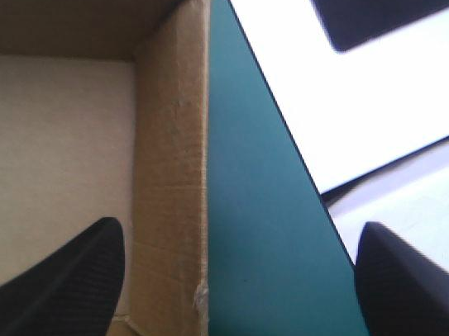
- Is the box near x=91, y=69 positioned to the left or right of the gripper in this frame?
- left
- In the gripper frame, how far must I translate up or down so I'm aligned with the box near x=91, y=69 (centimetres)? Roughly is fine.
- up by 2 cm
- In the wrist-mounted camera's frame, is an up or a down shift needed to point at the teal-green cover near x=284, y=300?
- down
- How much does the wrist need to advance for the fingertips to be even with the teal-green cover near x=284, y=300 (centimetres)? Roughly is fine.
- roughly 12 cm
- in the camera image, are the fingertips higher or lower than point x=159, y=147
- lower
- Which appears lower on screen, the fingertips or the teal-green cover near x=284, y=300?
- the teal-green cover near x=284, y=300
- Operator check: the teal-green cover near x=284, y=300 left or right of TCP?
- right
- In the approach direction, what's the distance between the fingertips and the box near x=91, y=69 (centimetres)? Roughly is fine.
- roughly 17 cm
